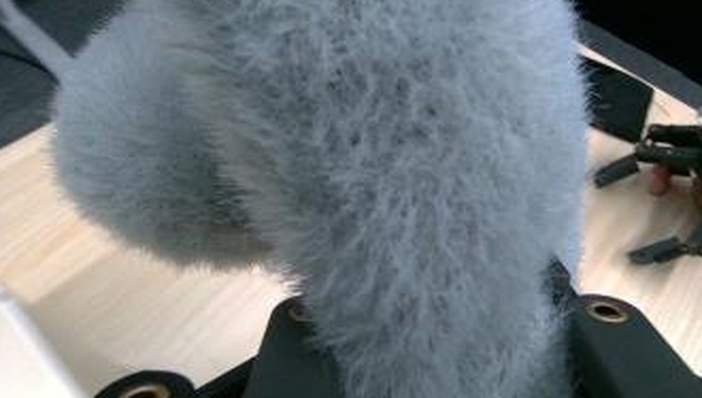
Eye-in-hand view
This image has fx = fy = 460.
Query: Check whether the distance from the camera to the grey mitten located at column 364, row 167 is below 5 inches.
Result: yes
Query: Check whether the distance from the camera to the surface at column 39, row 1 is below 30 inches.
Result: no
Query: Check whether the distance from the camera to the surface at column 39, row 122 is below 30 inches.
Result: no
